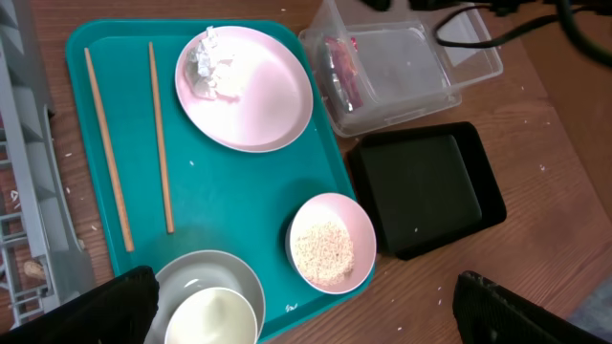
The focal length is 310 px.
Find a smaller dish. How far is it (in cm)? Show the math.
Location: (330, 208)
Edge pixels: (299, 210), (366, 277)
Apparent size = √((366 − 299)² + (277 − 210)²) = 95 px
Actual size ≈ 12.1 cm
Depth = focal length × actual size ÷ apparent size = 310 × 12.1 ÷ 95 = 39.5 cm
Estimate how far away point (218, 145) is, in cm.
39.7
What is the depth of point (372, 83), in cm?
53.4
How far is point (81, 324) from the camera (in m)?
0.064
